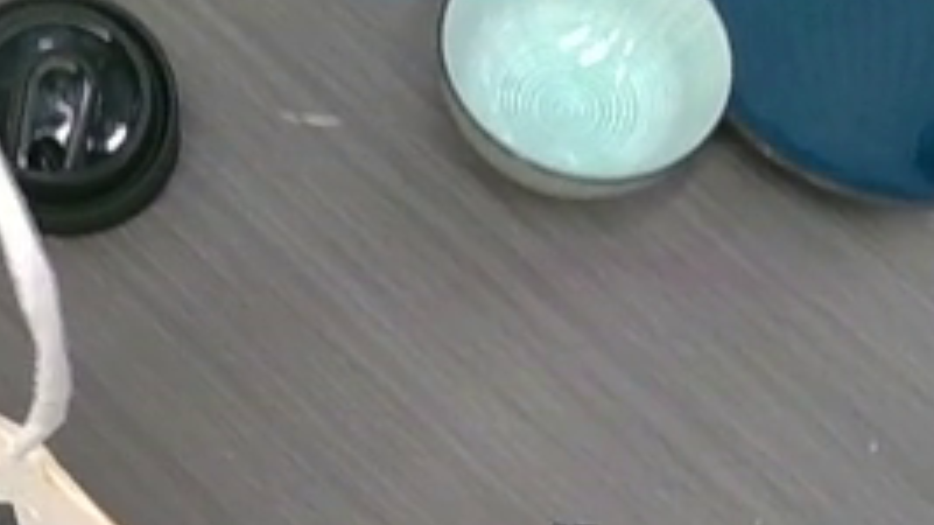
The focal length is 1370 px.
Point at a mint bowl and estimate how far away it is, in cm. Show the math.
Location: (585, 47)
Endpoints: (442, 63), (729, 63)
Apparent size = 729 - 442 = 287 px
Real size ≈ 10.9 cm
Distance from the camera = focal length * real size / apparent size = 1370 * 10.9 / 287 = 52.0 cm
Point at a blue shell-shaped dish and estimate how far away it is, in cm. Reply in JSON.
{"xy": [879, 1], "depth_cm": 57.4}
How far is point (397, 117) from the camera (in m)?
0.561
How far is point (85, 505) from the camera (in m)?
0.243
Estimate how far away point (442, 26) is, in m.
0.507
